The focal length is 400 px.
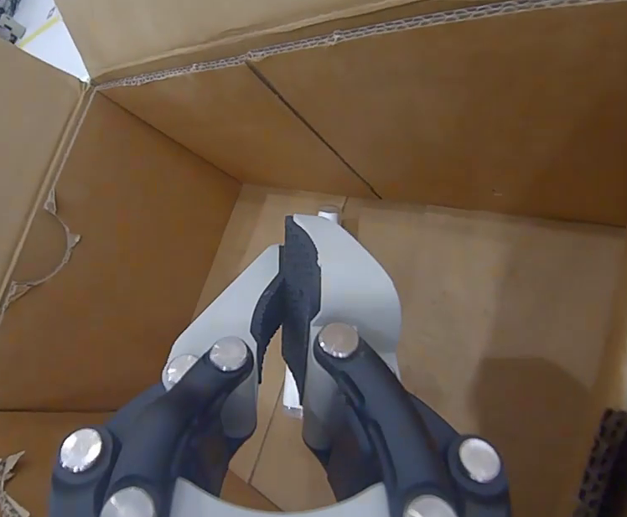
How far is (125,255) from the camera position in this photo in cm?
32.8

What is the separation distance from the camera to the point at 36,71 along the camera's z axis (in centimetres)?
25.9

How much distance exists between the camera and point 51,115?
0.888 ft

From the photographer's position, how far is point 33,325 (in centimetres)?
28.4

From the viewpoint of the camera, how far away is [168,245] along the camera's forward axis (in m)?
0.358

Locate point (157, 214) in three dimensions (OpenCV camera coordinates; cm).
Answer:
(-13.6, -3.9, 34.3)

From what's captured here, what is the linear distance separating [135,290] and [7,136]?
5.87 inches

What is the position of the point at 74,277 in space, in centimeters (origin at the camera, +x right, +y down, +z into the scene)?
(-18.4, 1.4, 30.0)

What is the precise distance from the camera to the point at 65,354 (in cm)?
30.4

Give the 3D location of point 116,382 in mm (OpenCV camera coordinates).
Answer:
(-169, 106, 341)

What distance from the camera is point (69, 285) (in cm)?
29.8

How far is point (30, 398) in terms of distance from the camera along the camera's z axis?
289 mm

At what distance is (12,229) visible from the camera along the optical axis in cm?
26.6
